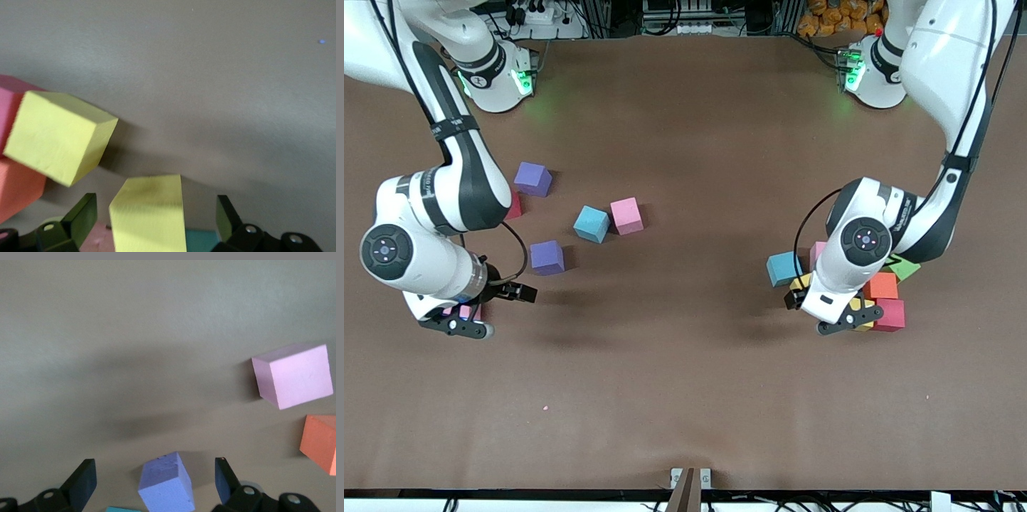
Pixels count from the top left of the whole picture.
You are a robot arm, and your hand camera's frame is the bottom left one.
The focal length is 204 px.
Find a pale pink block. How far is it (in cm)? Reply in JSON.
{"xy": [294, 375], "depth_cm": 23.0}
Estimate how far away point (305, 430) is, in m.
0.30
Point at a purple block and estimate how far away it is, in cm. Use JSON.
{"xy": [166, 482], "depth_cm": 26.5}
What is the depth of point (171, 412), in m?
0.30
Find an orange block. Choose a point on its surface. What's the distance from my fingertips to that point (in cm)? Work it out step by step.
Where the fingertips would meet: at (155, 460), depth ≈ 16.4 cm
Orange block: at (321, 443), depth ≈ 27.0 cm
Ahead = object depth - fingertip depth = 27.0 - 16.4 = 10.6 cm
Right of the fingertips ≈ 21.5 cm
Down from the fingertips ≈ 1.7 cm
Total distance = √(ahead² + right² + down²) = √(10.6² + 21.5² + 1.7²) = 24.0 cm
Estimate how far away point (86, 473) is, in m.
0.13
